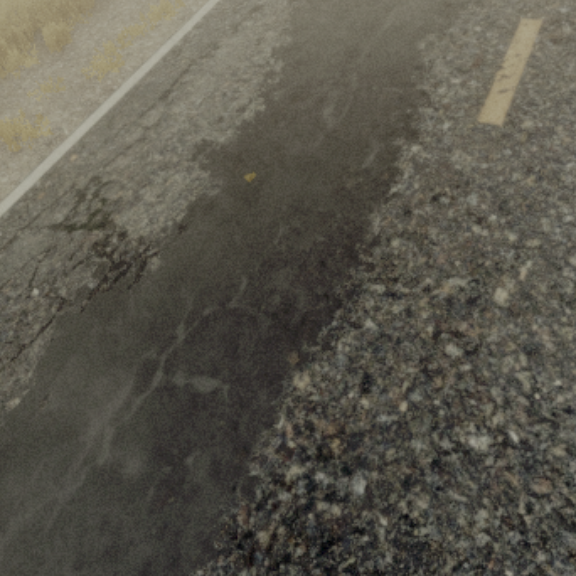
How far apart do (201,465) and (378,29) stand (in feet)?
14.1

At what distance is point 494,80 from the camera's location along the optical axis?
4370mm

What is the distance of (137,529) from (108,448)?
0.47m

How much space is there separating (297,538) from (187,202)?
2475mm

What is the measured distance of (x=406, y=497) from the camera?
2.74 metres

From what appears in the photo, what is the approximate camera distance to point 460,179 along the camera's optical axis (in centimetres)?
382

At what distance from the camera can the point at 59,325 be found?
3.67 metres

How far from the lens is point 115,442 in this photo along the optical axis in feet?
10.2

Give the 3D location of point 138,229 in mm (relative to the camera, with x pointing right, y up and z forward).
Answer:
(-1164, 463, 4078)

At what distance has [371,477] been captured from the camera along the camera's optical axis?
281 cm

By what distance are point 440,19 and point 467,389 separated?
12.3ft

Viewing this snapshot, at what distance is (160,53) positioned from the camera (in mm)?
5735

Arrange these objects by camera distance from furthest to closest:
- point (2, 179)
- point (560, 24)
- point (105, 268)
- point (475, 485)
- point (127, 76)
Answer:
1. point (127, 76)
2. point (2, 179)
3. point (560, 24)
4. point (105, 268)
5. point (475, 485)

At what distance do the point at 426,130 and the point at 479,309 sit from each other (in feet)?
5.31

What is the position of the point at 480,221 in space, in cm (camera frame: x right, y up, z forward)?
(124, 45, 359)

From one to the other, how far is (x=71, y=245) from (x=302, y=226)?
1.84 m

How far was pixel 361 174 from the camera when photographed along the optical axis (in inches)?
158

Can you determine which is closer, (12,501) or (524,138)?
(12,501)

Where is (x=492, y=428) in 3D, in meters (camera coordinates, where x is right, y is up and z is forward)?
(1.00, -0.67, 2.87)

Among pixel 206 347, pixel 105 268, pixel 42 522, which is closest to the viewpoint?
pixel 42 522

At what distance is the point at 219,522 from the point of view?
2.79 m

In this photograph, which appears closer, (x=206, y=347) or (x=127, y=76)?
(x=206, y=347)

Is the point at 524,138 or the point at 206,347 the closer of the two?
the point at 206,347
